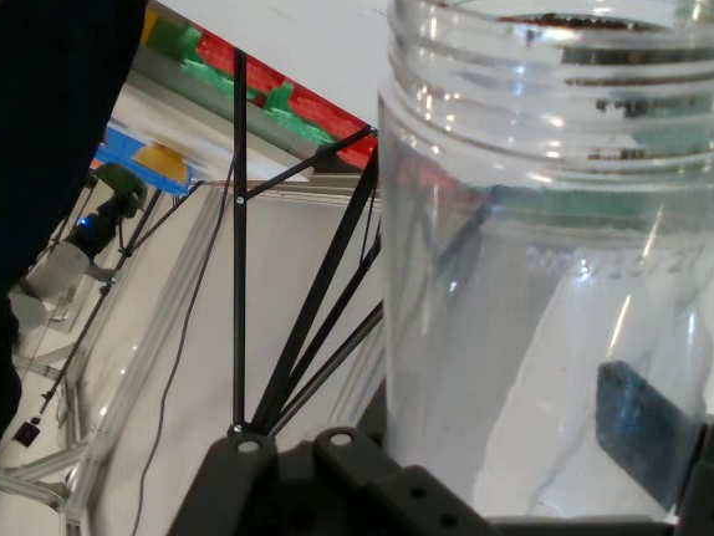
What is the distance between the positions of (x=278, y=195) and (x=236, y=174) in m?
1.259

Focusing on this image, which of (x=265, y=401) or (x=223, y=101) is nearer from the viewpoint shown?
(x=265, y=401)

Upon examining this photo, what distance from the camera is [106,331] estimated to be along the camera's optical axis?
327.3cm

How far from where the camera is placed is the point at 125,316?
10.327 feet

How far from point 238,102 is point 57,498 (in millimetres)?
2181

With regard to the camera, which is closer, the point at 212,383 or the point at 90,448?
the point at 212,383

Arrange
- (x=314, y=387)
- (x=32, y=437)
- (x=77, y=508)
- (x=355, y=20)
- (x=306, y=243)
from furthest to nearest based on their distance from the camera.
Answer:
1. (x=32, y=437)
2. (x=77, y=508)
3. (x=306, y=243)
4. (x=314, y=387)
5. (x=355, y=20)

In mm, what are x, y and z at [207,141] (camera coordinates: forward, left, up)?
(1562, 309, 263)

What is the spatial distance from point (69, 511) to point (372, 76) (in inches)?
95.33

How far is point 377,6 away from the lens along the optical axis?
537 millimetres

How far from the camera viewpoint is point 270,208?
233.9cm

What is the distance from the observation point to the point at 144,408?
2.526m

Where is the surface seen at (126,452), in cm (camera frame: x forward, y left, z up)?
(249.9, 75.7, -60.6)

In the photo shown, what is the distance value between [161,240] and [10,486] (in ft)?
3.613

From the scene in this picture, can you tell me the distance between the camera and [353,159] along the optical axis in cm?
141.4

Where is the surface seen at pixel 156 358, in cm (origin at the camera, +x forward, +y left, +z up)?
(264.0, 69.9, -31.7)

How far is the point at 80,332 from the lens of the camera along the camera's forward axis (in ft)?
11.481

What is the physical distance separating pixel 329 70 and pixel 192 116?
693mm

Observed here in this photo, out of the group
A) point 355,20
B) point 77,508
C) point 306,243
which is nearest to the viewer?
point 355,20

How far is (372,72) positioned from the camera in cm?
67.8

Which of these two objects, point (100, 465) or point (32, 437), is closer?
point (100, 465)

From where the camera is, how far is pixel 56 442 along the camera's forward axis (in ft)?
10.426

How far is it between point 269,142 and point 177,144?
1.594ft
